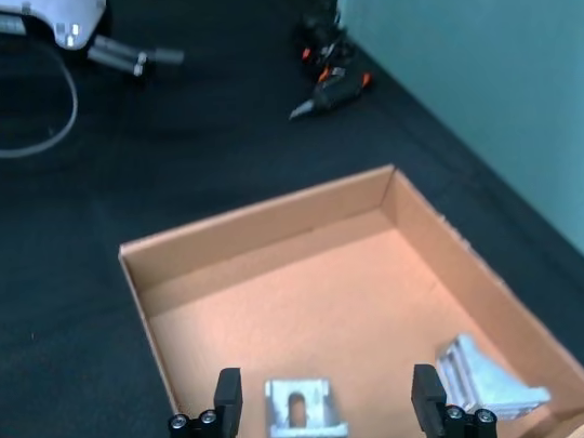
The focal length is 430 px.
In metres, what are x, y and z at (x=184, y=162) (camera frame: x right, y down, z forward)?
(-0.089, -0.046, 0.353)

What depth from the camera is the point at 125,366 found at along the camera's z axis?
0.777 ft

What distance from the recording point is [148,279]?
26.4 centimetres

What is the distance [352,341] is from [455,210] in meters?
0.159

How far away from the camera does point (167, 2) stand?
1.743 feet

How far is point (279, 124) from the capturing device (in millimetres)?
403

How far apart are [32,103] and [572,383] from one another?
455 mm

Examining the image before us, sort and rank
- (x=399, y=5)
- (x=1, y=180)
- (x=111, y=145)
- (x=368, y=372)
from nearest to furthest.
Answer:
(x=368, y=372) → (x=1, y=180) → (x=111, y=145) → (x=399, y=5)

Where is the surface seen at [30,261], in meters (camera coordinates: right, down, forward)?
(-0.169, 0.027, 0.274)

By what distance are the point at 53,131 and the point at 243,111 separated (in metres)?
0.164

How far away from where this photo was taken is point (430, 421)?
13.6cm

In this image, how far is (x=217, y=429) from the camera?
12.9cm

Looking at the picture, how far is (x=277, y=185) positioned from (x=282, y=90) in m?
0.137

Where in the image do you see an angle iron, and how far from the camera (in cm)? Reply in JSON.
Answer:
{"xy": [303, 415], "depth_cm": 23.2}

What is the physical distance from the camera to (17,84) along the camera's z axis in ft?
1.275

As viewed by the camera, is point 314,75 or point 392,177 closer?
point 392,177

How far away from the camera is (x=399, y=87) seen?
474 millimetres

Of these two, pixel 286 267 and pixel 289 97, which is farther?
pixel 289 97
